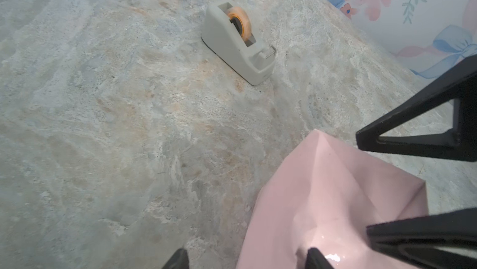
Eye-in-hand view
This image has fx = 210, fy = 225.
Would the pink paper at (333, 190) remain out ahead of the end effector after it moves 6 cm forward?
No.

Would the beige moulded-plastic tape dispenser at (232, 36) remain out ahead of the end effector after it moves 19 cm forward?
Yes.

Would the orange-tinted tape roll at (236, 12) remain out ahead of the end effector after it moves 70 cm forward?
No.

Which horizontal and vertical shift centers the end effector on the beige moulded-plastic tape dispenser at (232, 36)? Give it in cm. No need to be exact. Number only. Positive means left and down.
2, -8

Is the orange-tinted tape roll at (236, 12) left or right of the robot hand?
left

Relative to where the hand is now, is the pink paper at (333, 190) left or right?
right

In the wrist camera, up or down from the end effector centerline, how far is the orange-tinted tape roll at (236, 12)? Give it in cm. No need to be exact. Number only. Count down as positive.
-10

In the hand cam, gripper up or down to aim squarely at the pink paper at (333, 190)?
up

